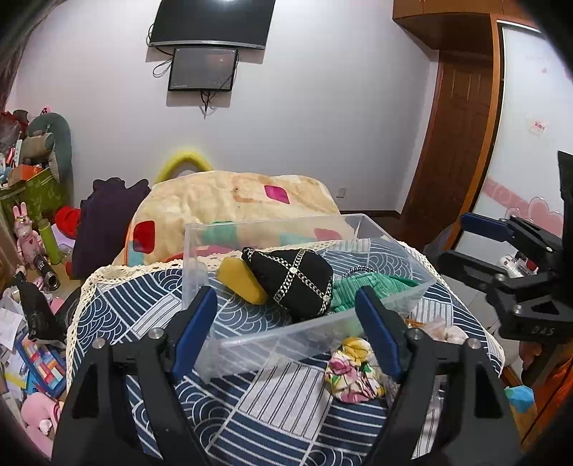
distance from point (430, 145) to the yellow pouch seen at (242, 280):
91 inches
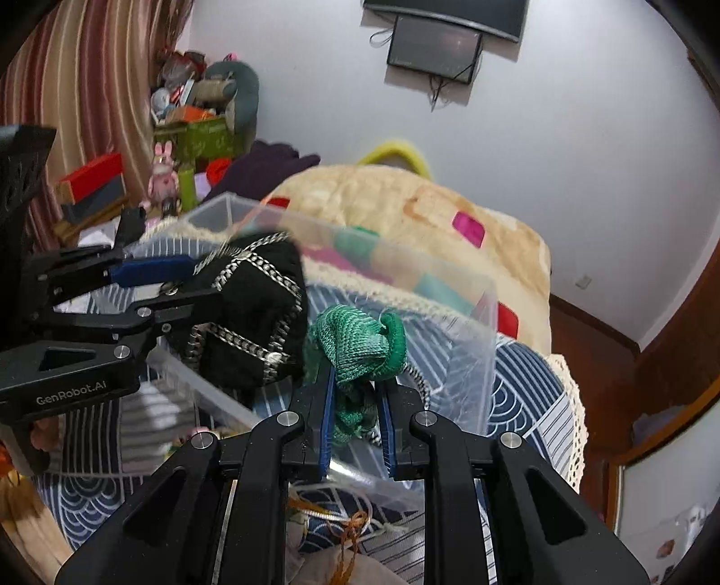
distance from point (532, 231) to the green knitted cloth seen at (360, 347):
30 inches
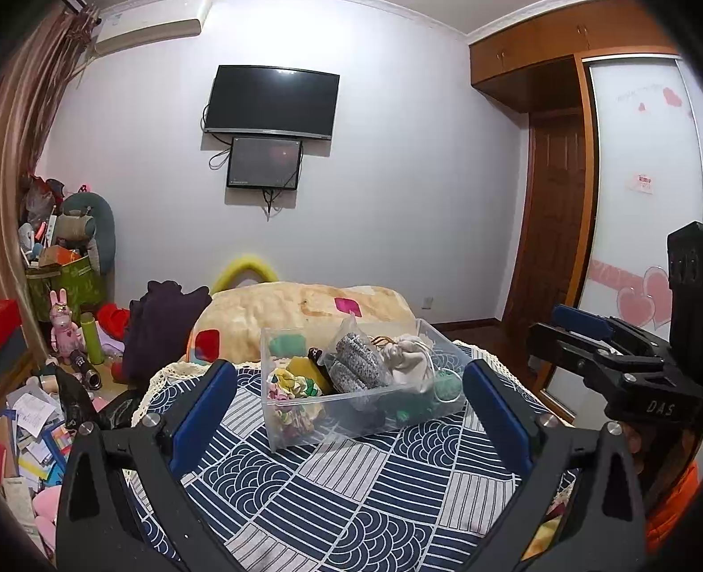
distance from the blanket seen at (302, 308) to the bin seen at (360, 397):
22 inches
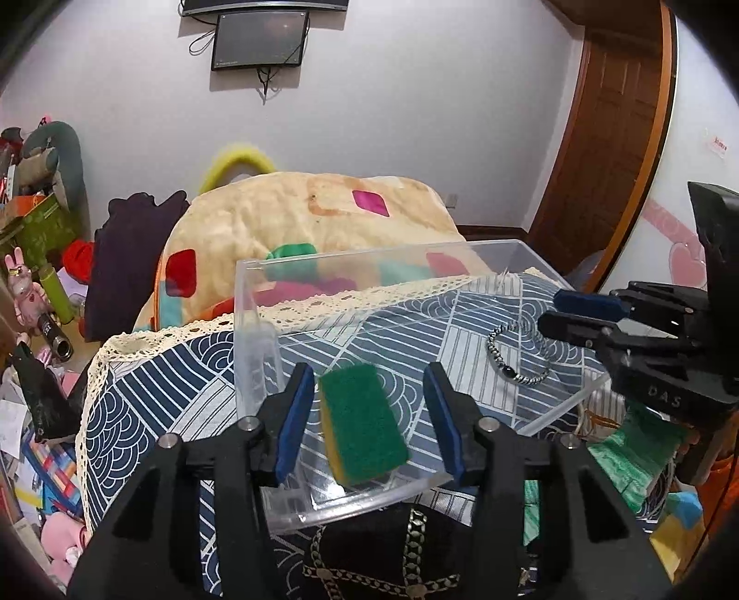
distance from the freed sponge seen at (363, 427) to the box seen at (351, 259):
5 inches
